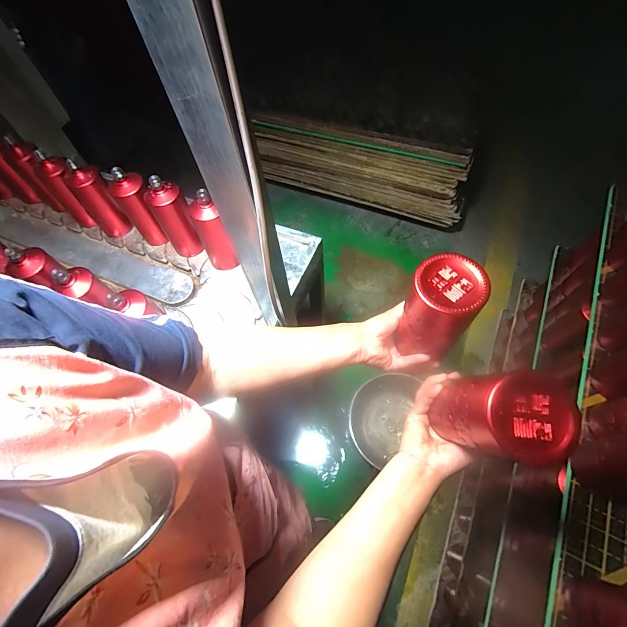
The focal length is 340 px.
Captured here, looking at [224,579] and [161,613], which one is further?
[224,579]

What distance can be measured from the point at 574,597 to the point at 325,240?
1.519m

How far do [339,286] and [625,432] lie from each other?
1.204 meters

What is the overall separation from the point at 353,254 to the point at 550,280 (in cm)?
88.0

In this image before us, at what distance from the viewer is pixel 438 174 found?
1392 millimetres

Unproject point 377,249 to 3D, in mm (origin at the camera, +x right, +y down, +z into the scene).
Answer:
(318, -318, 1697)

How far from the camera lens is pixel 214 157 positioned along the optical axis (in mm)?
332

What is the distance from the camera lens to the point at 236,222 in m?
0.414

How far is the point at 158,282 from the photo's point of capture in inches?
32.95

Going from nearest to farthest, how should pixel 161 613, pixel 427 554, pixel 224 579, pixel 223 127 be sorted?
1. pixel 161 613
2. pixel 224 579
3. pixel 223 127
4. pixel 427 554

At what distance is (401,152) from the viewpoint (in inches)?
54.76

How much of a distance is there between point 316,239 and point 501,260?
3.586 ft

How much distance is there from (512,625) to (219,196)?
870 mm

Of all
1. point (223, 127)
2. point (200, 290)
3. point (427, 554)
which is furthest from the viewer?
point (427, 554)

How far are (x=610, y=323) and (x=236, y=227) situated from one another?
0.708m

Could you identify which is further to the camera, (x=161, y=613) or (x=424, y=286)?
(x=424, y=286)

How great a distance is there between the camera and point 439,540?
1.131 metres

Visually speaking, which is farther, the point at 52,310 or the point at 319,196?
the point at 319,196

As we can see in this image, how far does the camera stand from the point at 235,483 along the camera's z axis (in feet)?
1.413

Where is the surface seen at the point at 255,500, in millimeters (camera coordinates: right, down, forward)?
(-78, 252, 459)

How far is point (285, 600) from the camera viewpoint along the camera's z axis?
1.086 ft

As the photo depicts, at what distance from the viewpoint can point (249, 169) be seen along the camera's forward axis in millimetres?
330

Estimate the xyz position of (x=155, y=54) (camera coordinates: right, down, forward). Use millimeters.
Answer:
(-119, -196, 258)
